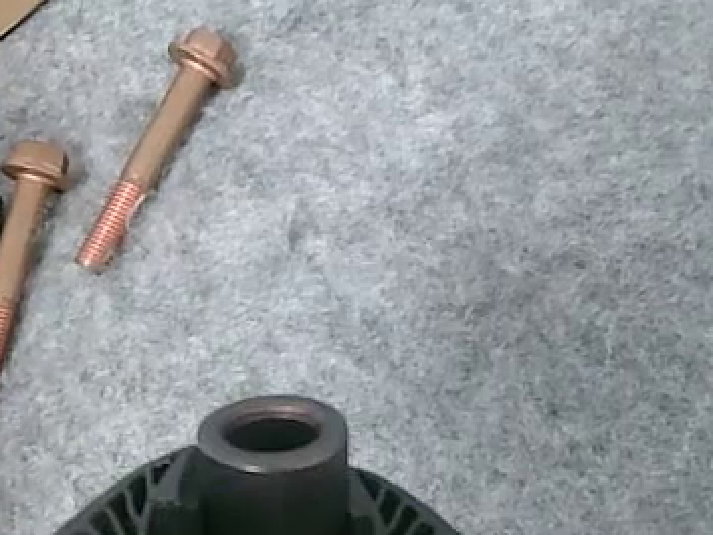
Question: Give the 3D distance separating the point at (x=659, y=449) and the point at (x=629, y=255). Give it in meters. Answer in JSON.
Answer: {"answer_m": 0.048}

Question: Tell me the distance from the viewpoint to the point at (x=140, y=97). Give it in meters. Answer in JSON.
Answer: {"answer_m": 0.277}

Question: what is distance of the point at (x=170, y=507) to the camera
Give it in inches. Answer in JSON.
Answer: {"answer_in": 4.5}

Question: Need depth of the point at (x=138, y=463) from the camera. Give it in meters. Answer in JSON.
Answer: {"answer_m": 0.235}

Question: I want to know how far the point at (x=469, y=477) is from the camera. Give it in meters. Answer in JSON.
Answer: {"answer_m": 0.215}

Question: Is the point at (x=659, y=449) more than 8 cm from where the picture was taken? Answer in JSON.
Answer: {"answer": true}

